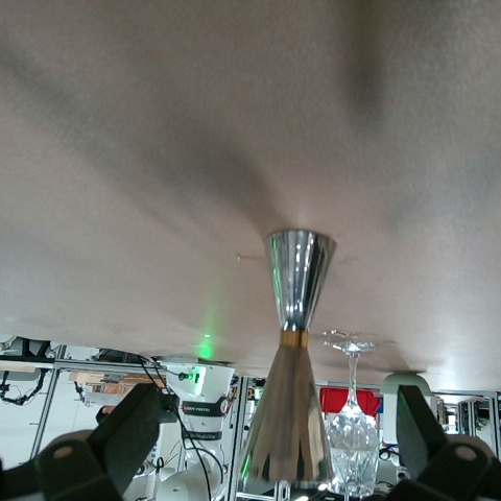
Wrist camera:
[request] Distance the end effector must still advance to come level with the metal jigger at 286,446, in centimeters?
[reply] Still 0.7 cm.
